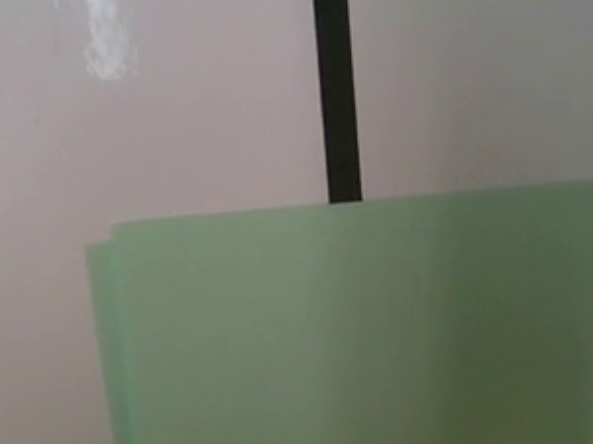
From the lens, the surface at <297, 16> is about 9.0 cm away.
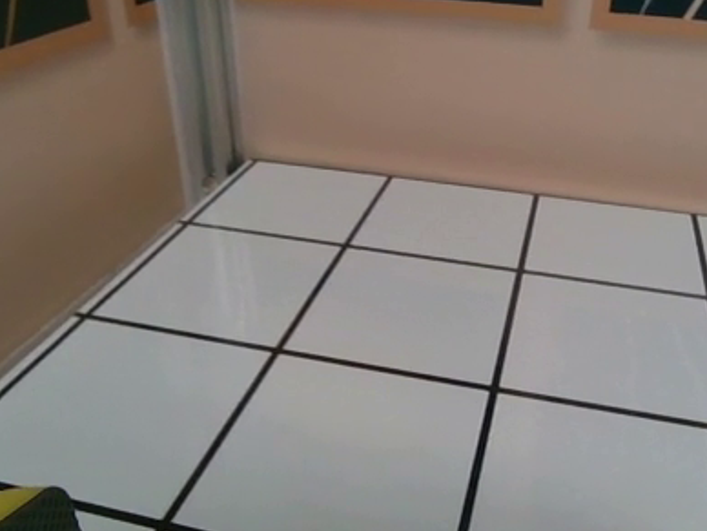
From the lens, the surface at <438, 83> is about 49.1 cm away.
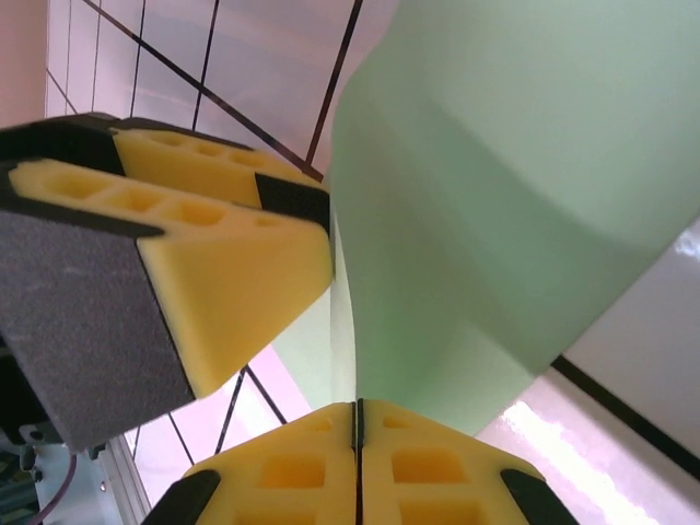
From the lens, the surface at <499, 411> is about 11.1 cm away.
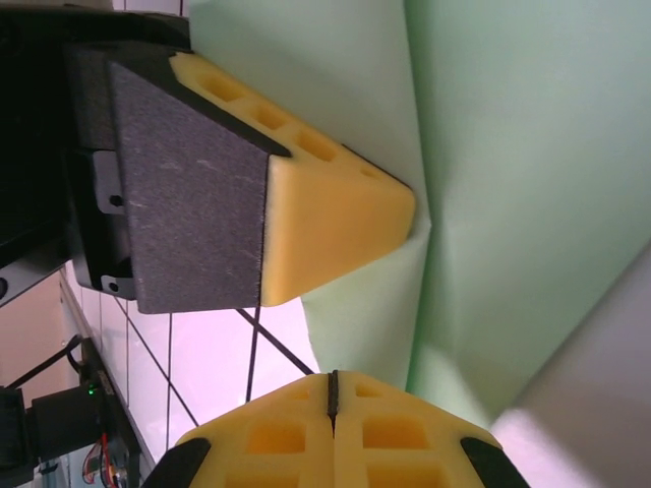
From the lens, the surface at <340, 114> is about 9.3 cm away.
